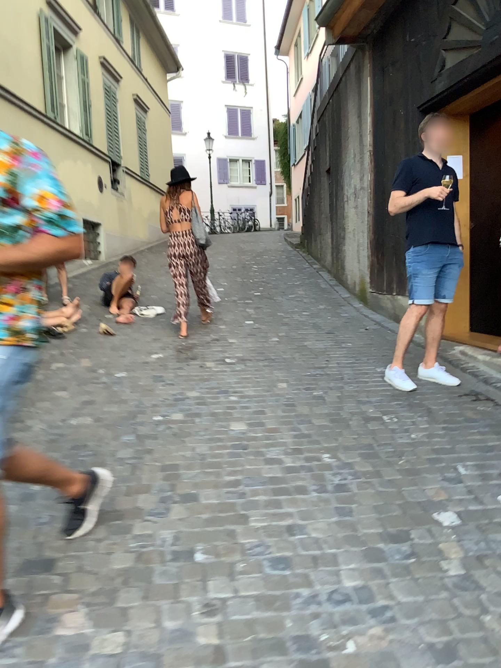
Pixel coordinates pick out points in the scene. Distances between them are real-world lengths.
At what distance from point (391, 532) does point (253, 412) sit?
143 cm

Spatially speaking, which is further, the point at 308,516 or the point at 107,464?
the point at 107,464

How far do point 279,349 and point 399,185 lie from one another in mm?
1686

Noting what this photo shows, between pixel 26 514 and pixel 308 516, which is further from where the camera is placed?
pixel 308 516

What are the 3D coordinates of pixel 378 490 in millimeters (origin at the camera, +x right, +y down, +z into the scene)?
(585, 743, 2516)

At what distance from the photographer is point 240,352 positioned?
15.5ft

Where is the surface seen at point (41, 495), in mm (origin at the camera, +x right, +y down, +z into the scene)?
(-866, 705, 2314)

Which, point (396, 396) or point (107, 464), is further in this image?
point (396, 396)

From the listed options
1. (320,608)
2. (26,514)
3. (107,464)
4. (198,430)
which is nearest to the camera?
(320,608)

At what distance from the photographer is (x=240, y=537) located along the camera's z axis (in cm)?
218

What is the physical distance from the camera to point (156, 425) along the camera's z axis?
130 inches

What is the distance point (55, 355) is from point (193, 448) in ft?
6.39

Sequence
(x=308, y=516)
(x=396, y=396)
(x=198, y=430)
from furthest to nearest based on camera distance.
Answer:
(x=396, y=396) → (x=198, y=430) → (x=308, y=516)

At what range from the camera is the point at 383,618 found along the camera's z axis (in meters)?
1.75

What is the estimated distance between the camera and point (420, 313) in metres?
3.96

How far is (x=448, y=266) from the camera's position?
395cm

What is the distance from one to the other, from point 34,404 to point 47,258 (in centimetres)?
208

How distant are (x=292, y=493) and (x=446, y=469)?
2.62 ft

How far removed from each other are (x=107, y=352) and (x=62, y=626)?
3.03m

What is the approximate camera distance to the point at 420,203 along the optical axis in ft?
12.5

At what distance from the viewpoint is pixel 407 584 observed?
1.90 m

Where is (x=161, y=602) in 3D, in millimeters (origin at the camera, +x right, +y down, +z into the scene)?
(-288, 908, 1824)

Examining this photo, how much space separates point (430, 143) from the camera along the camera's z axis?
391 cm
